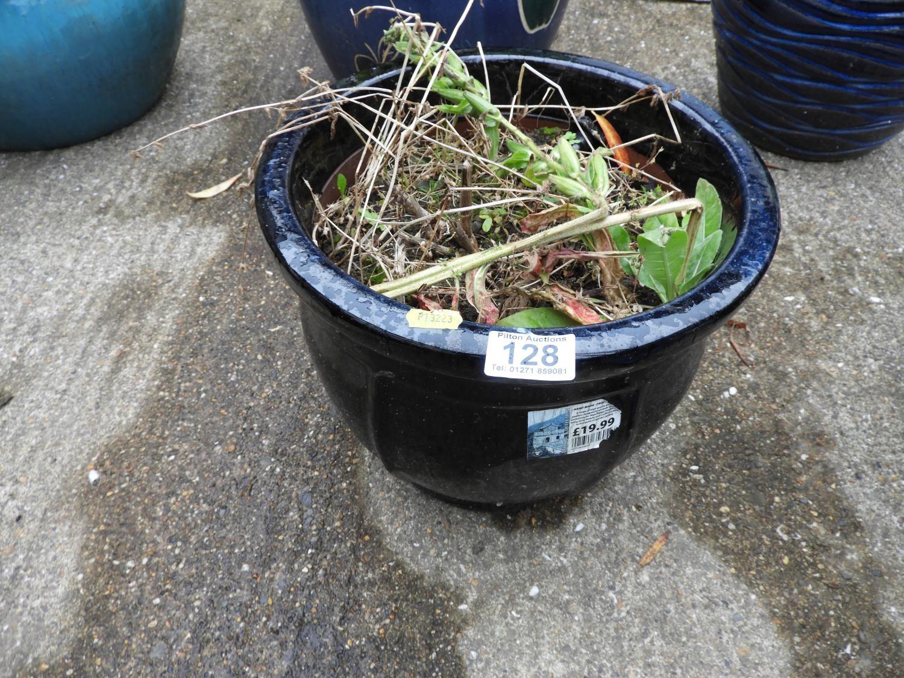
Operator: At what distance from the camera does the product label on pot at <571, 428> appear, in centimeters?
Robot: 65.3 cm
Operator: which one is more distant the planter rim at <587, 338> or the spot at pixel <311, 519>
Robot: the spot at pixel <311, 519>
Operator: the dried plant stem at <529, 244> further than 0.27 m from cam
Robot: yep
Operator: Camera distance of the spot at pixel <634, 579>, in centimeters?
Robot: 82.9 cm
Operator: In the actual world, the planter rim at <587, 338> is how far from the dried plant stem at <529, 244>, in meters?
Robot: 0.092 m
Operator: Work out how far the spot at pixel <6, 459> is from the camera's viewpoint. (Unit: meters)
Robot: 0.937 m
